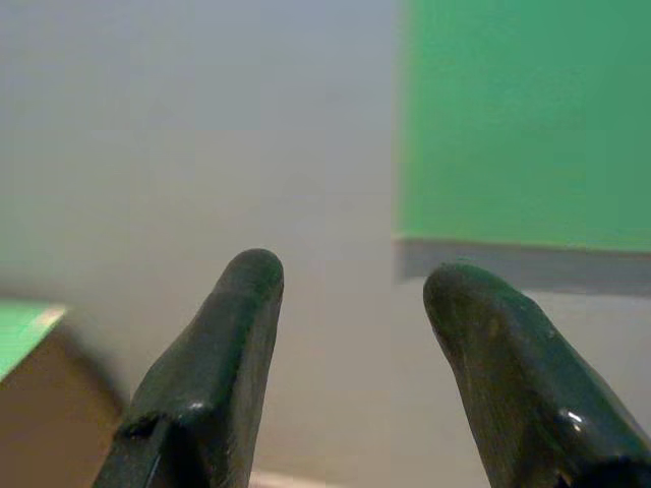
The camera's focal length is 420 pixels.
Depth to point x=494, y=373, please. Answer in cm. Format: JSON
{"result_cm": 6.9}
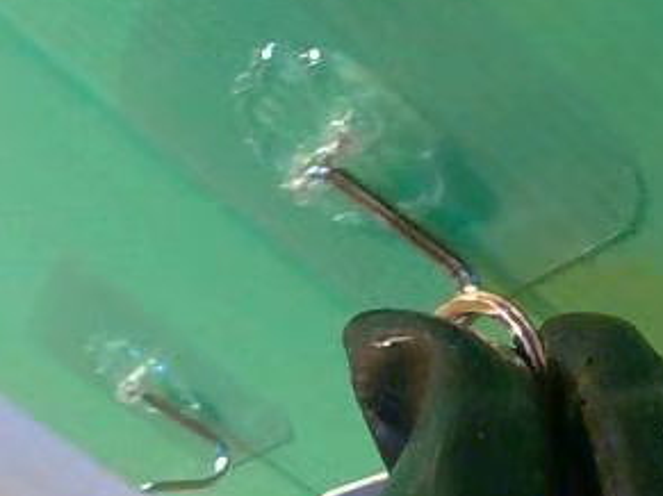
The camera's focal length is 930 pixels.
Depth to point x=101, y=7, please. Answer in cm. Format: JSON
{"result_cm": 11.0}
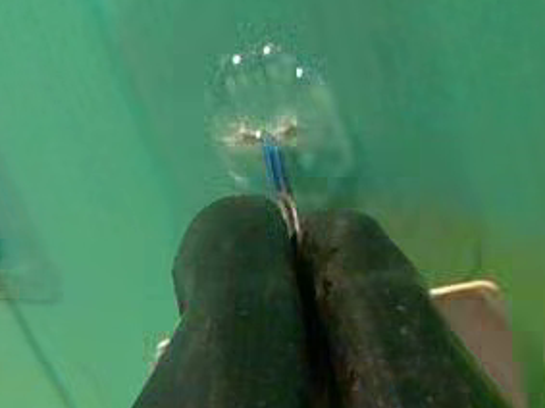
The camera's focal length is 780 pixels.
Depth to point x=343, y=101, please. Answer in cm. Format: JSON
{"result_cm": 11.3}
